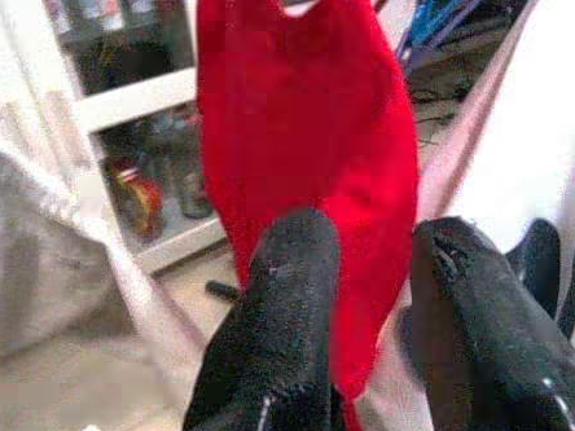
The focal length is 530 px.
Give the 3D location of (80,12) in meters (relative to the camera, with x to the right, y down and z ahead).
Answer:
(-0.339, -0.335, 0.886)

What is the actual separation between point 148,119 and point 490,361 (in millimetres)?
1033

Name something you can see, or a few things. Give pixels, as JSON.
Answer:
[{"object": "red garment", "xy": [310, 119]}]

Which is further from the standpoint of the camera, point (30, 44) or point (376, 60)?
point (30, 44)

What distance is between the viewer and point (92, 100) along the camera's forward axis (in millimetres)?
935

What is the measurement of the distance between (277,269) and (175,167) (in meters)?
1.07

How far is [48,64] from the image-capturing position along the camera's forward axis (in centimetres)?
87.0

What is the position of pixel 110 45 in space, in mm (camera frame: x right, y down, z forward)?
(-305, -295, 931)

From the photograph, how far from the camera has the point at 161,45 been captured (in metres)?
0.97

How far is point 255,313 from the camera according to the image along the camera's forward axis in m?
0.07

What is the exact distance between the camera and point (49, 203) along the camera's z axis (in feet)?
0.99

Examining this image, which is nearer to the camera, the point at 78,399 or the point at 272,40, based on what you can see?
the point at 272,40

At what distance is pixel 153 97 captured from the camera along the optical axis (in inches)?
39.03

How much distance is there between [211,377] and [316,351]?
0.041 ft

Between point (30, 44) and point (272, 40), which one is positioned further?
point (30, 44)

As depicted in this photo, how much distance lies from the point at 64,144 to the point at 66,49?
159mm

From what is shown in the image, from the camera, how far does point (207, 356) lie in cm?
6.7

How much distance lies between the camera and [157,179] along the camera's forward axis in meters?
1.10
